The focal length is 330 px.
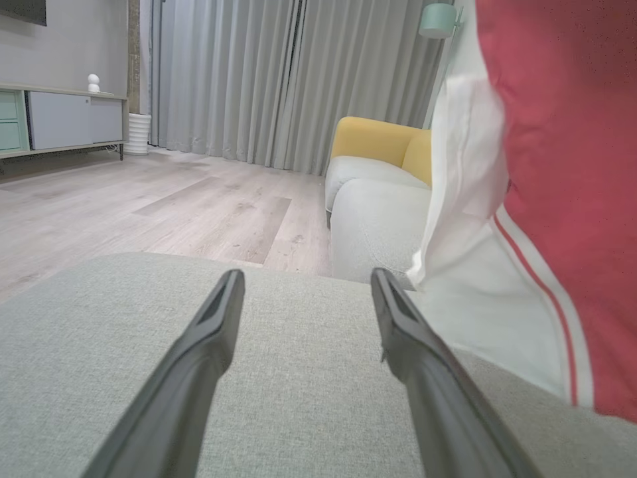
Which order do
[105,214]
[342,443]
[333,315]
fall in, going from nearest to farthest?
[342,443]
[333,315]
[105,214]

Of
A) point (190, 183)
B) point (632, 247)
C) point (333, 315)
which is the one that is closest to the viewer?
point (632, 247)

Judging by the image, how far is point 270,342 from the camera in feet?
0.95

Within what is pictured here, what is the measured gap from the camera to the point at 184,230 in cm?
145.8

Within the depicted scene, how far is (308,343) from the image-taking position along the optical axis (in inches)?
11.65

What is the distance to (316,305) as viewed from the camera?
14.43 inches

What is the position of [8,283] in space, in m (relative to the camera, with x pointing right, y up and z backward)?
(-0.877, -0.124, -0.855)

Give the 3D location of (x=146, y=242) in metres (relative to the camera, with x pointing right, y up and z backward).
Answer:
(-0.681, -0.015, -1.261)

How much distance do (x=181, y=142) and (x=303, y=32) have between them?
5.497 ft

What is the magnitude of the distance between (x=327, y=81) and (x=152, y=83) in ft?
5.93

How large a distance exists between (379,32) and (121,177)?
2.72 m

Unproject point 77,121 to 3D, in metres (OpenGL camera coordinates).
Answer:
(-1.520, 0.748, -1.990)

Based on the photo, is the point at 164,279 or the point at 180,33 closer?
the point at 164,279

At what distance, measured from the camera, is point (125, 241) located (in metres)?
1.24

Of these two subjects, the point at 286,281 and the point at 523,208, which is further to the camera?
the point at 286,281

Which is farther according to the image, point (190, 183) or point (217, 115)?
point (217, 115)

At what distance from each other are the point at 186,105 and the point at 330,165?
1.94 meters

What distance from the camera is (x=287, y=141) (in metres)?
3.54

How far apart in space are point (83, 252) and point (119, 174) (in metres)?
1.30

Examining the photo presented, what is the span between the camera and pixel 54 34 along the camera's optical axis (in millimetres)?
2080

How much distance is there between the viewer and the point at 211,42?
3.24 m

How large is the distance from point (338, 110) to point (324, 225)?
6.436ft

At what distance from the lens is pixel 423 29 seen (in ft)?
9.33
